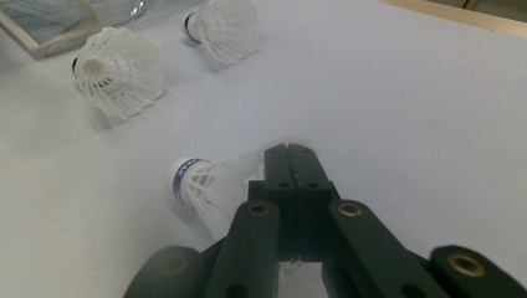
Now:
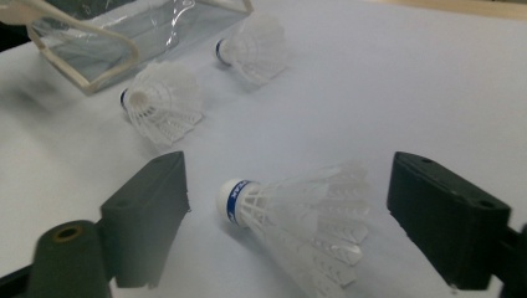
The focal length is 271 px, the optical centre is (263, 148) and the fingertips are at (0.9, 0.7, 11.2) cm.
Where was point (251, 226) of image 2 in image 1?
[194, 206]
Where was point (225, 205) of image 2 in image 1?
[172, 183]
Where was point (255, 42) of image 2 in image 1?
[226, 21]
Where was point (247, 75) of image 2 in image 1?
[216, 53]
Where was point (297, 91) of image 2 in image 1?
[266, 75]
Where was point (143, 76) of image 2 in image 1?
[98, 42]
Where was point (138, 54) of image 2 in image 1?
[98, 20]
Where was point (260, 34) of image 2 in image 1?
[232, 11]
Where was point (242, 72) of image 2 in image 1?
[211, 50]
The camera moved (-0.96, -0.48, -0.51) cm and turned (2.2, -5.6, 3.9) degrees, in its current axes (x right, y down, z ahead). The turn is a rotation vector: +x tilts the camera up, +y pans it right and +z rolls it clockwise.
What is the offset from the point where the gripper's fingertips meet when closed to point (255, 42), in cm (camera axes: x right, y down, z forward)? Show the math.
In image 1: (226, 21)
Lens distortion: small
With the camera's turn undone = (226, 21) rotated by (-2.2, 5.6, -3.9) degrees = (245, 36)
Parallax in x = 245 − 255 = -10 px
Pixels from centre = 245 − 263 = -18 px
Depth = (focal length × move right − pixels from centre × move ahead) ÷ parallax = (271 × (-0.96) − (-18) × (-0.51)) ÷ (-10) = (-260.16 − 9.18) ÷ (-10) = -269.34 ÷ (-10) = 26.9 cm
Right of the camera = (x − centre x) × depth ÷ focal length = (255 − 263) × 26.9 ÷ 271 = -0.8 cm
Down from the camera = (y − centre y) × depth ÷ focal length = (42 − 148) × 26.9 ÷ 271 = -10.5 cm
From the fingertips = (right, down, depth) − fingertips = (-0.8, -10.5, 26.9) − (0.9, 0.7, 11.2) = (-1.7, -11.2, 15.7) cm
If I closed now, would that point be between the fingertips? no
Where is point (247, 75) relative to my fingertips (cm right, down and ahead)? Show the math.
In image 1: (216, 53)
Lens distortion: small
With the camera's turn undone = (216, 53) rotated by (-2.2, 5.6, -3.9) degrees = (237, 68)
Parallax in x = 237 − 247 = -10 px
Pixels from centre = 237 − 263 = -26 px
Depth = (focal length × move right − pixels from centre × move ahead) ÷ parallax = (271 × (-0.96) − (-26) × (-0.51)) ÷ (-10) = (-260.16 − 13.26) ÷ (-10) = -273.42 ÷ (-10) = 27.3 cm
Right of the camera = (x − centre x) × depth ÷ focal length = (247 − 263) × 27.3 ÷ 271 = -1.6 cm
Down from the camera = (y − centre y) × depth ÷ focal length = (75 − 148) × 27.3 ÷ 271 = -7.4 cm
From the fingertips = (right, down, depth) − fingertips = (-1.6, -7.4, 27.3) − (0.9, 0.7, 11.2) = (-2.5, -8.1, 16.1) cm
If I closed now, would that point be between the fingertips? no
